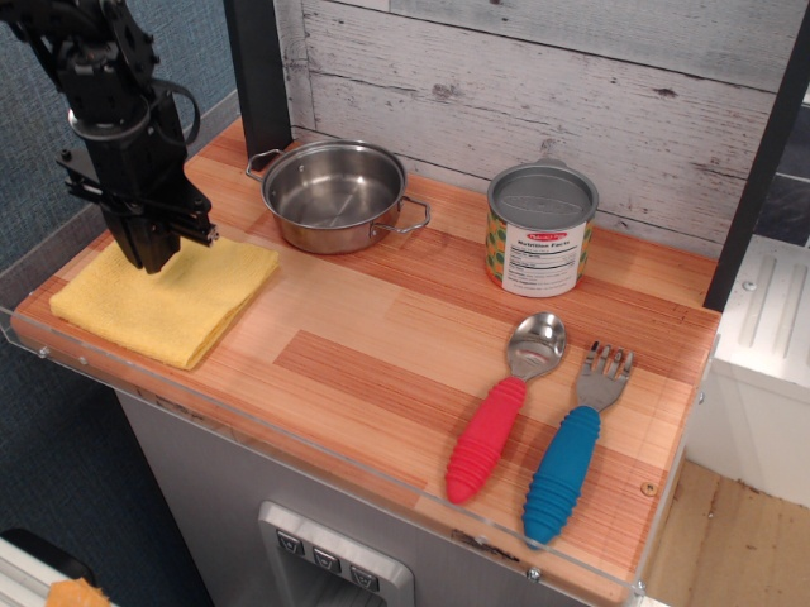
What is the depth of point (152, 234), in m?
0.445
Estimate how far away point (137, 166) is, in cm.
41.7
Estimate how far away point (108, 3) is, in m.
0.347
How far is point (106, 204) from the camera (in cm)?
44.5
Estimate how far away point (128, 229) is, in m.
0.462
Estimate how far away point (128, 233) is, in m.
0.464
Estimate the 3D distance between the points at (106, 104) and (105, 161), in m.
0.040
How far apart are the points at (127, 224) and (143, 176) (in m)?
0.046
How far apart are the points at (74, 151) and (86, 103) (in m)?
0.076
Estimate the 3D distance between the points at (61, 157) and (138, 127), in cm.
7.9
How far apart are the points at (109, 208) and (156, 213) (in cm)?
3.0
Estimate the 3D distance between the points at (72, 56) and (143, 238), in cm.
11.2
